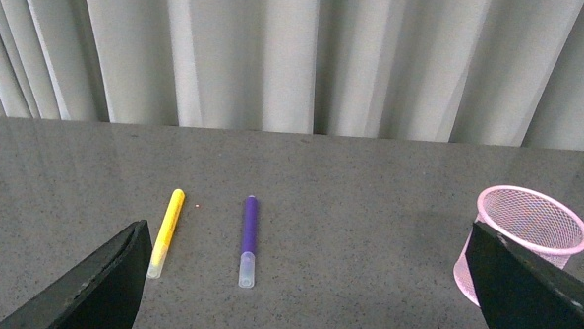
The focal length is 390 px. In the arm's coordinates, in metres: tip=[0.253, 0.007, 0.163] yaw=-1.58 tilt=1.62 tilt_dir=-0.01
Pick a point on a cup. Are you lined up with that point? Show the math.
Cup: pixel (534, 225)
Going straight down, the gripper lands: below the picture
Gap right in the picture ≈ 0.261 m
Gap up in the picture ≈ 0.232 m
Picture right, in the arm's axes = (cos(yaw), sin(yaw)) = (cos(-1.58), sin(-1.58)) = (-0.009, -1.000)
Picture up, in the arm's axes = (-sin(yaw), cos(yaw)) = (1.000, -0.009)
Move = gap right × picture right + gap up × picture up = 0.261 × (-0.009, -1.000) + 0.232 × (1.000, -0.009) = (0.230, -0.263) m
New position = tip + move = (0.253, 0.007) + (0.230, -0.263) = (0.483, -0.256) m
Length of the move = √(0.230² + (-0.263)²) = 0.349 m
Lined up (within 0.02 m)? 0.349 ≥ 0.02, so no
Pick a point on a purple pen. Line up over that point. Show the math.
Purple pen: pixel (248, 239)
Going straight down, the gripper lands: below the picture
Gap right in the picture ≈ -0.026 m
Gap up in the picture ≈ 0.266 m
Picture right, in the arm's axes = (cos(yaw), sin(yaw)) = (cos(-1.58), sin(-1.58)) = (-0.009, -1.000)
Picture up, in the arm's axes = (-sin(yaw), cos(yaw)) = (1.000, -0.009)
Move = gap right × picture right + gap up × picture up = -0.026 × (-0.009, -1.000) + 0.266 × (1.000, -0.009) = (0.266, 0.024) m
New position = tip + move = (0.253, 0.007) + (0.266, 0.024) = (0.519, 0.031) m
Length of the move = √(0.266² + 0.024²) = 0.267 m
Lined up before the move (within 0.02 m)? 0.267 ≥ 0.02, so no
